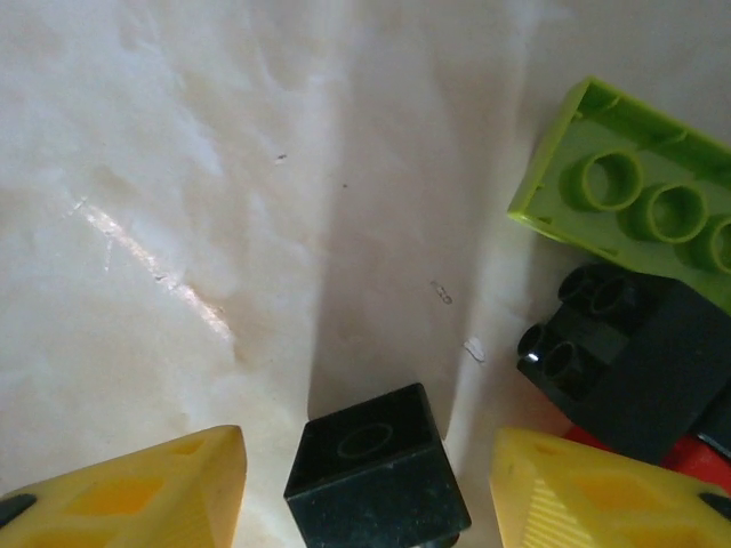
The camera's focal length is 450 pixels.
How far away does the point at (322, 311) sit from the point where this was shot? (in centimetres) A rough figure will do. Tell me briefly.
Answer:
About 11 cm.
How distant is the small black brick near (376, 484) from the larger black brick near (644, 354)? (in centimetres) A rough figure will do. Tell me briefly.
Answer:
Close to 5 cm.
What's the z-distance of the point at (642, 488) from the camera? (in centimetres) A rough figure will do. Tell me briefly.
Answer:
Around 7 cm.
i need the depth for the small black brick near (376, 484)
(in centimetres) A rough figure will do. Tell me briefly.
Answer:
Estimated at 8 cm.
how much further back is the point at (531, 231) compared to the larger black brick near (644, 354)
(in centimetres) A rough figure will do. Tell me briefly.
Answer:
Roughly 3 cm.
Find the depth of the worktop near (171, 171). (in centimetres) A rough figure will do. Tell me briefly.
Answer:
Approximately 11 cm.
